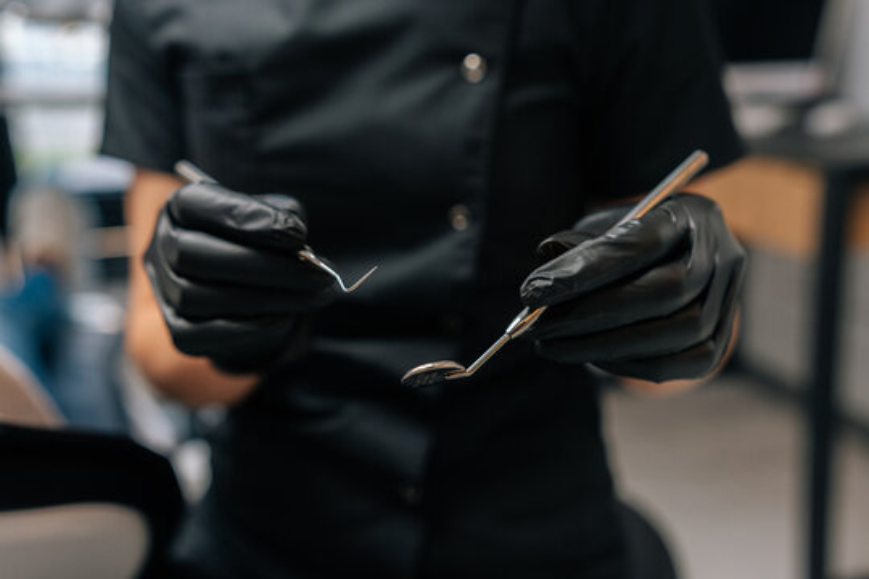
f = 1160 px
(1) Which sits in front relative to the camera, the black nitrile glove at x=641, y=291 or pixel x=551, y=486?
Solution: The black nitrile glove at x=641, y=291
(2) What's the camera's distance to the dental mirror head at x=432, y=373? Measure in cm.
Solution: About 43.7cm
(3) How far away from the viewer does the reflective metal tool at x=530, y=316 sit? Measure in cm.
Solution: About 43.9cm
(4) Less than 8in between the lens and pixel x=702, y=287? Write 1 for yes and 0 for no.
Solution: 0
